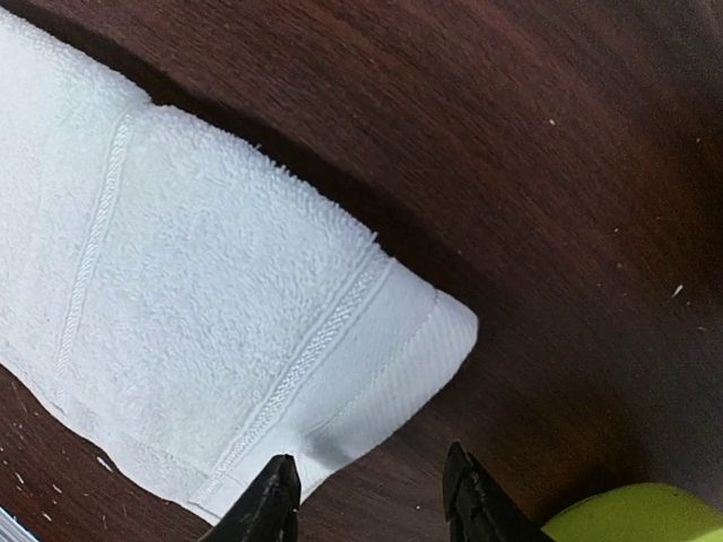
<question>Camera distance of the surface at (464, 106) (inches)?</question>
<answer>~3.4 inches.</answer>
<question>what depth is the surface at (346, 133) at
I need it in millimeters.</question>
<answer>~90 millimeters.</answer>
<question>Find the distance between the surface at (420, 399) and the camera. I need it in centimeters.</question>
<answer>~9.9 centimeters.</answer>
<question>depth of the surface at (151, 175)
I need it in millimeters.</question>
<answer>~85 millimeters.</answer>
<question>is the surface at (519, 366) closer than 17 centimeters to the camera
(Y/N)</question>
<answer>Y.</answer>
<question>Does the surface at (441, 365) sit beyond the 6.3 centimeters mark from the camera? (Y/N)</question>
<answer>Y.</answer>
